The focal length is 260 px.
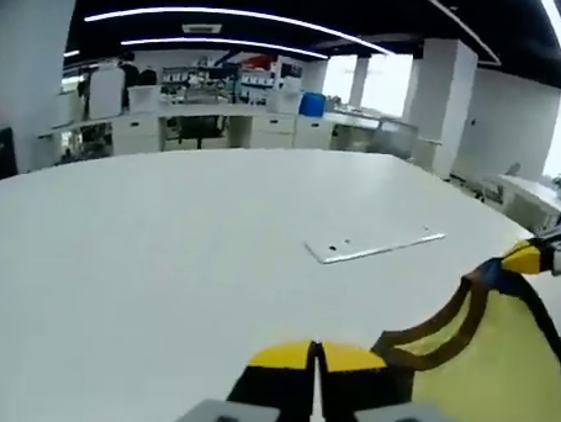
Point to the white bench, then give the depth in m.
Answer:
[128, 263], 0.290 m

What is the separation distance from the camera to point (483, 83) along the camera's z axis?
11.569 feet

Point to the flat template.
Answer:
[374,243]

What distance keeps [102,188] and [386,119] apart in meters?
2.695

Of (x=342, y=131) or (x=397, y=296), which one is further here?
(x=342, y=131)

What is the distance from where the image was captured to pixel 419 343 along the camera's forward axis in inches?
8.03

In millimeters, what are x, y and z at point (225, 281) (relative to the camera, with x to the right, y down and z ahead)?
(-65, 80, 286)

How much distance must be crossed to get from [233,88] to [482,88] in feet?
17.609

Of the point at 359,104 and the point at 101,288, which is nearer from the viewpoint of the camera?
the point at 101,288

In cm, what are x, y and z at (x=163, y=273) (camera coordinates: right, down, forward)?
(-14.3, 7.1, 28.4)

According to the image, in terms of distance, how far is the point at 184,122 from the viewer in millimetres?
2727

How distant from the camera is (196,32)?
4.973 meters

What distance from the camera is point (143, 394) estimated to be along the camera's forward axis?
0.148 metres

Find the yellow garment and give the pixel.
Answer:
(512,393)

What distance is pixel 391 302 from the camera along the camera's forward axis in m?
0.272

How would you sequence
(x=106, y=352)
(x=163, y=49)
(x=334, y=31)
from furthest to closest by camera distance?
(x=163, y=49) > (x=334, y=31) > (x=106, y=352)

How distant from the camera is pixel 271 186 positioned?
0.561 m

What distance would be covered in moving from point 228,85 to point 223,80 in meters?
0.187

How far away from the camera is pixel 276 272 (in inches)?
12.20

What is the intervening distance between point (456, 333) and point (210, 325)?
249 millimetres
